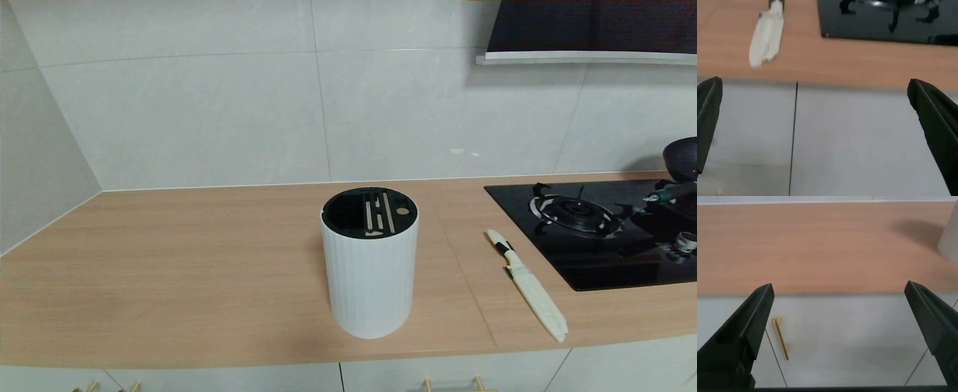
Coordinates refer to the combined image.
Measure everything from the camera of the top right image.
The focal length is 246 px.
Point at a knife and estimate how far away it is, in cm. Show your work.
Location: (768, 28)
Edges: (757, 25), (782, 33)
Apparent size = sqrt((782 - 757)^2 + (33 - 25)^2) = 26 px
Physical size ≈ 3.8 cm
Depth = focal length * physical size / apparent size = 246 * 3.8 / 26 = 36.0 cm
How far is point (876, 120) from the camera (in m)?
0.35
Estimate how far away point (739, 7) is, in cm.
44.4
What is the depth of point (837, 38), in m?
0.37
